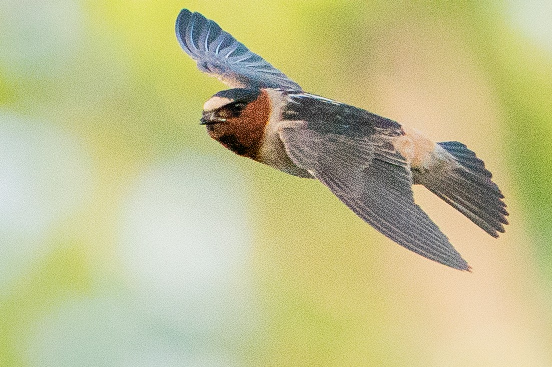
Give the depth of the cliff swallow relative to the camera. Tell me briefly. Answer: About 14.8 inches from the camera.
